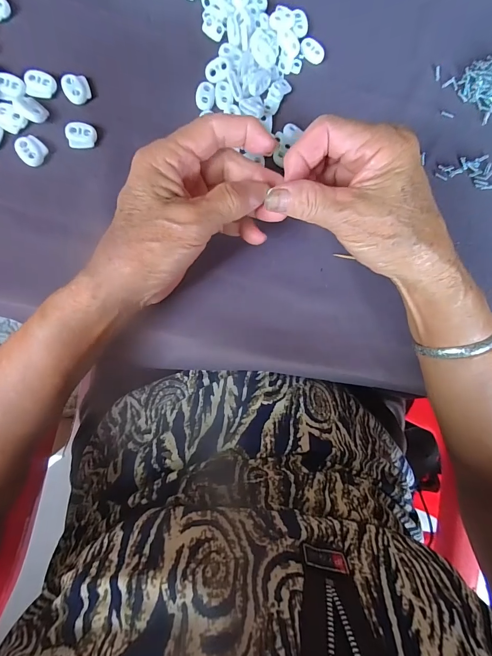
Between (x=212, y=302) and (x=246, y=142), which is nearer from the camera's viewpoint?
(x=246, y=142)

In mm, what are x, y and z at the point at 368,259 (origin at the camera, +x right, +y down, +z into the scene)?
(78, -44, 207)

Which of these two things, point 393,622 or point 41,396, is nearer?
point 393,622

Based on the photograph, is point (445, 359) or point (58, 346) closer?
point (58, 346)

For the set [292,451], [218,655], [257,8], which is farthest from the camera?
[257,8]

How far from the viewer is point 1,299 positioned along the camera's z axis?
0.814 ft

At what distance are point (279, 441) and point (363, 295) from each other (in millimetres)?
140

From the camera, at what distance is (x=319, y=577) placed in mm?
168

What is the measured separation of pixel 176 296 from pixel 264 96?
18.6 centimetres

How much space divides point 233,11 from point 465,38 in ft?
0.729

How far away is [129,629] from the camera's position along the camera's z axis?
141 millimetres

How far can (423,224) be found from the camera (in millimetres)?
192

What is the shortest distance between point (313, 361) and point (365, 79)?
25.6cm

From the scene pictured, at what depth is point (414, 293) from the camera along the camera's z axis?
0.733 feet

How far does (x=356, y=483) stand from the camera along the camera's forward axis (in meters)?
0.238

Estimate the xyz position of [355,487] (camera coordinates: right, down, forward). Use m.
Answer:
(0.078, 0.113, 0.231)

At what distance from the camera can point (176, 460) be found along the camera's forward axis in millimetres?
240

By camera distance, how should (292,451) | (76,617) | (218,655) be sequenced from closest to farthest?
(218,655) → (76,617) → (292,451)

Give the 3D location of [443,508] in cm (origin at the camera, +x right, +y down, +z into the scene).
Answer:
(20.5, 18.7, 33.7)

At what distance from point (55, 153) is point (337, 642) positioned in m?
0.351

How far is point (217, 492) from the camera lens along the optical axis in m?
0.209

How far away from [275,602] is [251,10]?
0.413 m

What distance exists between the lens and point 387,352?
0.933ft
